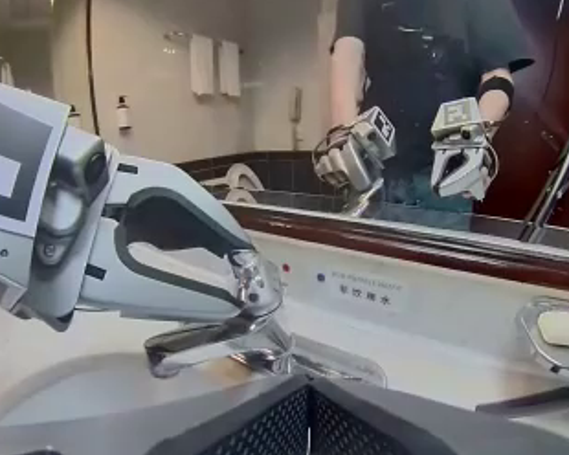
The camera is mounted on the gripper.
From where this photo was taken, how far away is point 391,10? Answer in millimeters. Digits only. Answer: 639
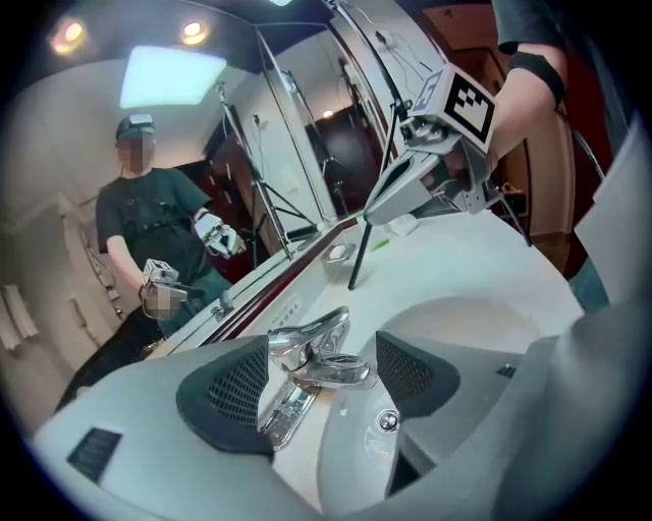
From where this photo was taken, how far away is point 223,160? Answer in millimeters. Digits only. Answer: 1268
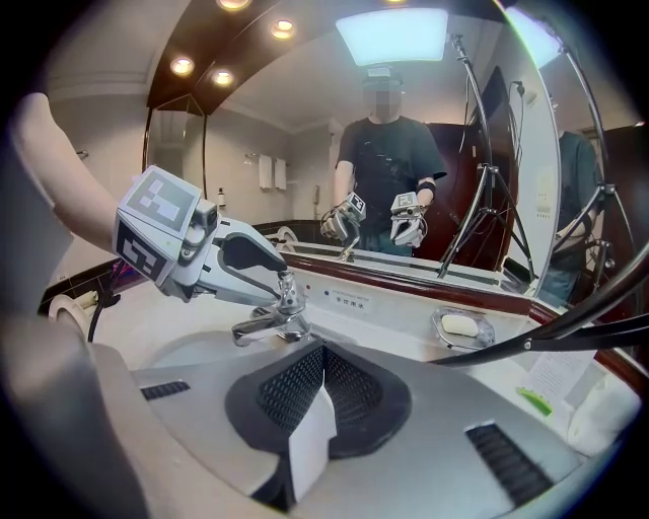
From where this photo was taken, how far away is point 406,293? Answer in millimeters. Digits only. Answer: 256
